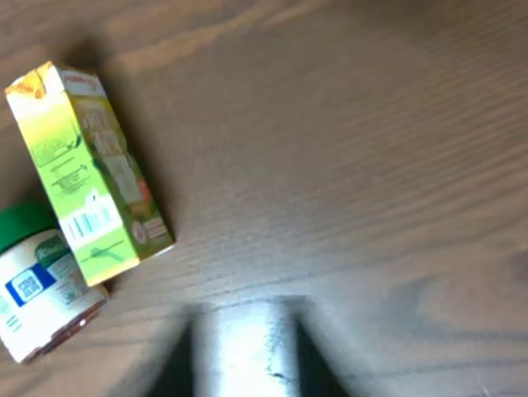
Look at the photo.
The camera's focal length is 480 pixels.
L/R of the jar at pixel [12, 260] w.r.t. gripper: left
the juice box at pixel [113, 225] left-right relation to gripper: left
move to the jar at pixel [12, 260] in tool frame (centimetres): left: 13.2; down: 9.5; forward: 15.7
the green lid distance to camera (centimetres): 29.3
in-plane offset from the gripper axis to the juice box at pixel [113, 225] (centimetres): left: 7.0; down: 7.2
